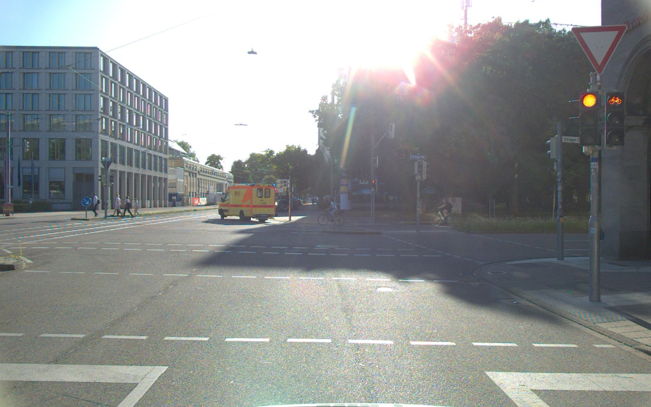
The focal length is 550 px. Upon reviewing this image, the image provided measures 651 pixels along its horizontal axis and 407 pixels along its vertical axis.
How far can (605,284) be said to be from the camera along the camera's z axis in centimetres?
1004

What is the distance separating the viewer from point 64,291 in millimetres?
9019

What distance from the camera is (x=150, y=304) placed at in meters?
8.03

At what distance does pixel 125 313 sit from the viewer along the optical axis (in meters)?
7.50

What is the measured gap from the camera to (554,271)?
39.4ft

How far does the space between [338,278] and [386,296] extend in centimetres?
211

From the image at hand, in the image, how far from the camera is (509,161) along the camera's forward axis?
4959cm

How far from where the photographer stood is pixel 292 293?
9.37 m

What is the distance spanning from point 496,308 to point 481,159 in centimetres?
3654

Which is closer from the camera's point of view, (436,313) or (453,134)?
(436,313)

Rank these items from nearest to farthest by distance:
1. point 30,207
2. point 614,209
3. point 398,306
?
point 398,306
point 614,209
point 30,207

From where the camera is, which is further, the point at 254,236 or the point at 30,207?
the point at 30,207

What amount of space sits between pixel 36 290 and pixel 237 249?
8.25 metres

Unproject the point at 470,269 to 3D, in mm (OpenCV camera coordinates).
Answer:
(3355, 1588, 13158)

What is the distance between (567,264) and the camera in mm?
13161

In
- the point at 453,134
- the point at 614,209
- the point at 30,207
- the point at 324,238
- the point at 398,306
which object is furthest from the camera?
the point at 30,207

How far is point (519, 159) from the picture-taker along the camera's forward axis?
42.9 meters

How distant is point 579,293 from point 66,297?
8.45 meters

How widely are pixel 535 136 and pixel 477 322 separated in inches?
1763

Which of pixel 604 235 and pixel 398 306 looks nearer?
pixel 398 306

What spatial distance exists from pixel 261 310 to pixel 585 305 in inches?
195

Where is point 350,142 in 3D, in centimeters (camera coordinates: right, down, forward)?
(166, -461, 4619)

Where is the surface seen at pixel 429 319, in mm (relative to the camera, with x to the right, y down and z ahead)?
(1339, 1550, 7474)
